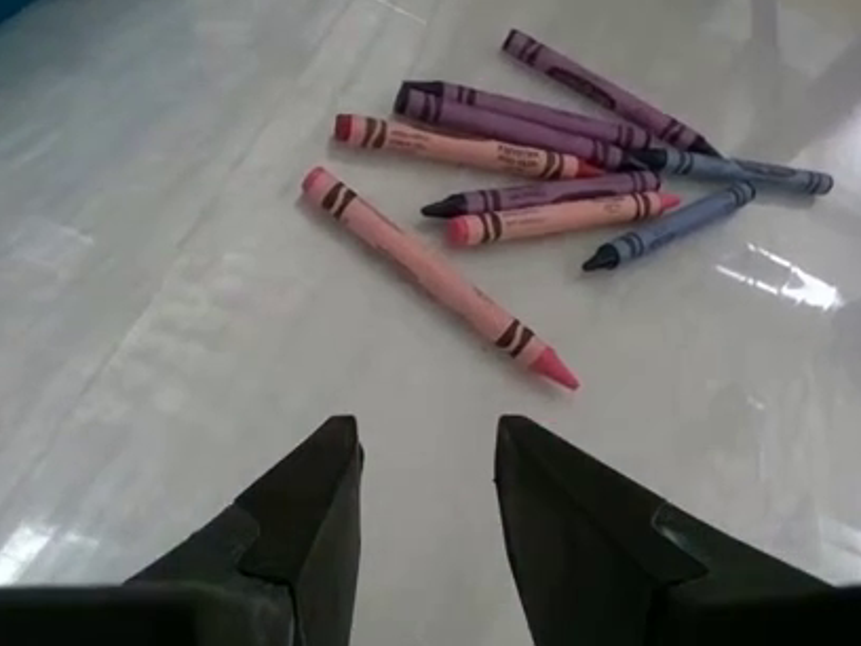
Q1. A point one quarter of the way from the pink crayon at (328, 195) toward the blue crayon at (712, 207) lies on which side of the pink crayon at (328, 195), left or right?
A1. right

Q2. A curtain drawn sideways across the camera's view hides the blue crayon at (712, 207) sooner than the pink crayon at (328, 195). Was it drawn from the right or left?
A2. right

